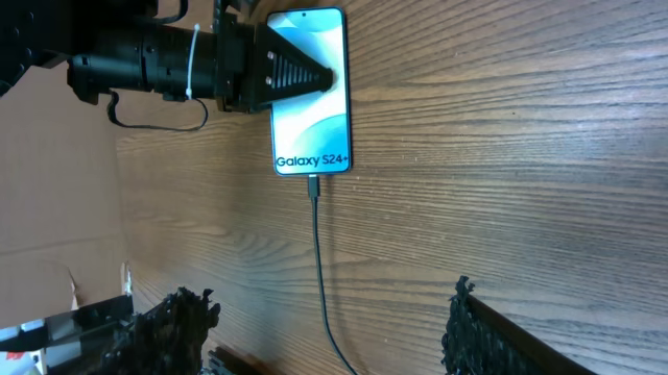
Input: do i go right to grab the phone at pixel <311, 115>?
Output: no
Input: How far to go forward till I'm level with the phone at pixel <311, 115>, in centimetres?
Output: 26.0 cm
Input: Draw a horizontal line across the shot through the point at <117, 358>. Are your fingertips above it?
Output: yes
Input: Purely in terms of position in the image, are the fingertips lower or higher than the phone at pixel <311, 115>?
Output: lower
